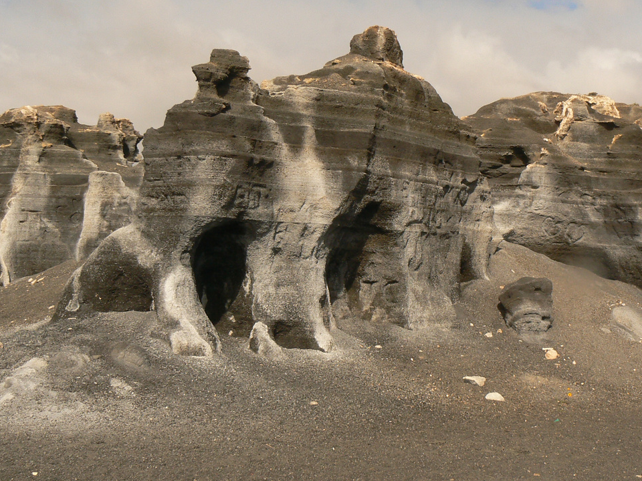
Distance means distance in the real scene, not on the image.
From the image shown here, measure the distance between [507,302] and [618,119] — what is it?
7133 mm

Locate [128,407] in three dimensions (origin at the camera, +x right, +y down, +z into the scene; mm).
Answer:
(-1996, 1732, 7243)

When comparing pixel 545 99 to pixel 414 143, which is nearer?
pixel 414 143

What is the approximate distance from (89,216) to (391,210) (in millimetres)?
9355

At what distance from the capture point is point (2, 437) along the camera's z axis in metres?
6.36

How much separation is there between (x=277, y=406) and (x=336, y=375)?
4.66ft

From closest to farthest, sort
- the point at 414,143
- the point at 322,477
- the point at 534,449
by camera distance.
the point at 322,477
the point at 534,449
the point at 414,143

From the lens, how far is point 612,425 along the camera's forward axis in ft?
28.8

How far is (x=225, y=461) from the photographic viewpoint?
252 inches

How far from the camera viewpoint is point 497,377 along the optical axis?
33.3 ft

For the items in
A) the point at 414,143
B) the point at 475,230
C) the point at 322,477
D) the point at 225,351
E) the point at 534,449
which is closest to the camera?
the point at 322,477

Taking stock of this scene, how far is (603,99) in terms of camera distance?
1713 cm

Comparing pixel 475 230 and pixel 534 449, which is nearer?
pixel 534 449

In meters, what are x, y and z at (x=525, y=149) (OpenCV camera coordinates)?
(4.74, -2.11, 15.94)

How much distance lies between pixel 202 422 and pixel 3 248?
12.6m

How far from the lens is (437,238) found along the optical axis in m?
12.2

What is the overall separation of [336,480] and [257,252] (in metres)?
4.42

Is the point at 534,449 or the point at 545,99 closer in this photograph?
the point at 534,449

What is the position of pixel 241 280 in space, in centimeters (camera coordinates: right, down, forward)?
(-117, 60, 1031)

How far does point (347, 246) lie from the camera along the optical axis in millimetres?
11387

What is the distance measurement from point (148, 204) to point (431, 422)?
477cm

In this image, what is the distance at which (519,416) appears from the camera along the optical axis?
8.80m

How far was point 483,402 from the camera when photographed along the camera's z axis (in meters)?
9.21
